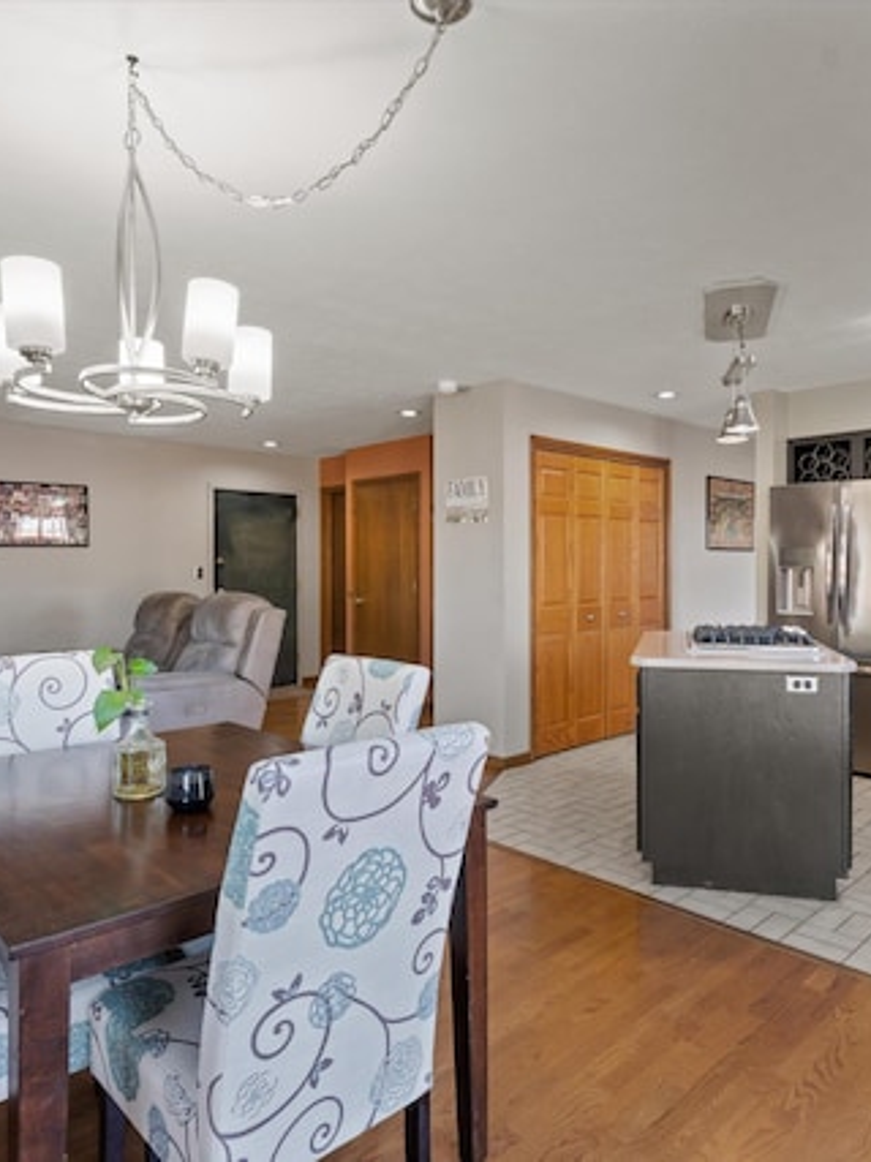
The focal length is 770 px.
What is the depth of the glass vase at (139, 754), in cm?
172.7
